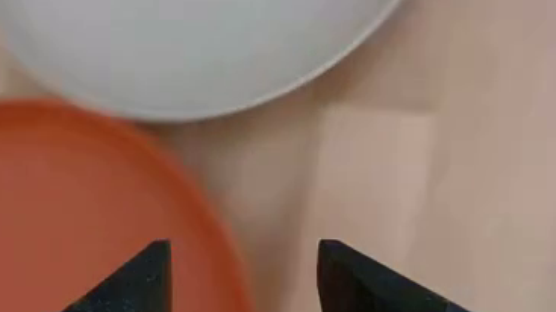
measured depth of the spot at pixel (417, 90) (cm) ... 20.3
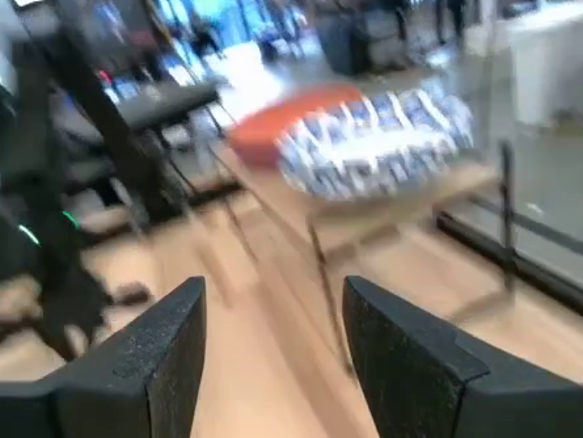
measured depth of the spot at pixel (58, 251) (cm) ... 42.1
